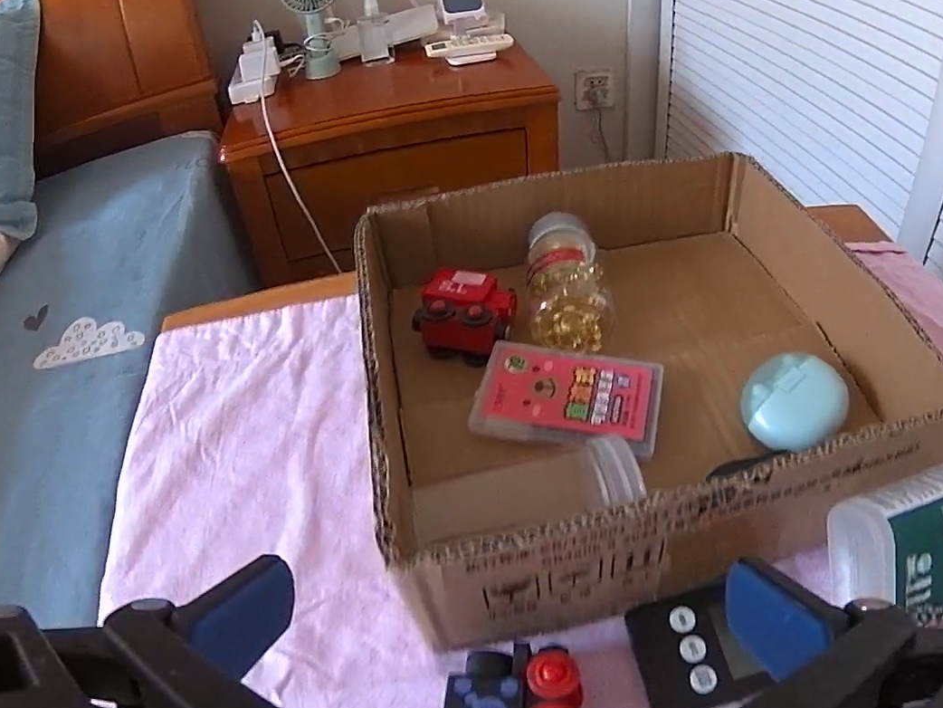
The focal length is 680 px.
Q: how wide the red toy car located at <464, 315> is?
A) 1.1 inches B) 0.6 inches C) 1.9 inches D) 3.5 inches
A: C
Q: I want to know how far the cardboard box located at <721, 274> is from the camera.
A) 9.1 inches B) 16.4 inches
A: B
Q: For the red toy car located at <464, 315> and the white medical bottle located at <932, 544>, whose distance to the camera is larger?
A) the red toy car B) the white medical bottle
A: A
